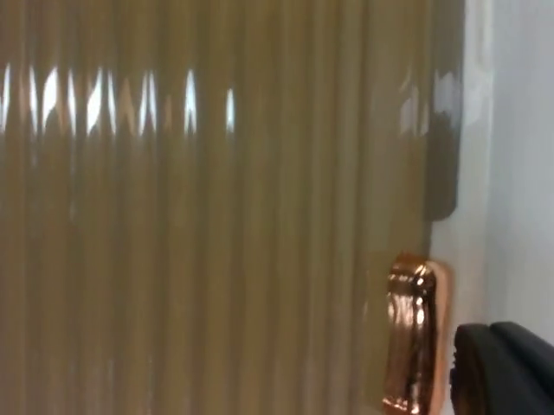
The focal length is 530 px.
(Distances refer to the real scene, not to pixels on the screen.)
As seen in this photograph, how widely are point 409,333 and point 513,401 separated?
0.058 metres

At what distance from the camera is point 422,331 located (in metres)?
0.140

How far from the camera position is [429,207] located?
0.490ft

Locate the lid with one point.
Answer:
(215,215)

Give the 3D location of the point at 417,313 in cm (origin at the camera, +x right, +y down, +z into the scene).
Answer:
(3.6, 2.5, 14.0)

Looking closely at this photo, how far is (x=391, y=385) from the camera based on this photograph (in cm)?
14.4

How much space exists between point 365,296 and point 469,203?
0.130 ft

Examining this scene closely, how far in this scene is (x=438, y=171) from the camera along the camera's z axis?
149 millimetres

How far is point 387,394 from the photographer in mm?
145

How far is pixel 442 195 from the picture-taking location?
150mm

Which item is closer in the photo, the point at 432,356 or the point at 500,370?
the point at 500,370

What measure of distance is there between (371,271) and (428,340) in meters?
0.023

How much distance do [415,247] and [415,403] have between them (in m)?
0.041

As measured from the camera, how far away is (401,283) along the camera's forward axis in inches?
5.58

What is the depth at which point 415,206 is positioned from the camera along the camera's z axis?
0.149 metres

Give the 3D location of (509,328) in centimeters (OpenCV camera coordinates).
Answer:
(4.9, 2.4, 11.4)
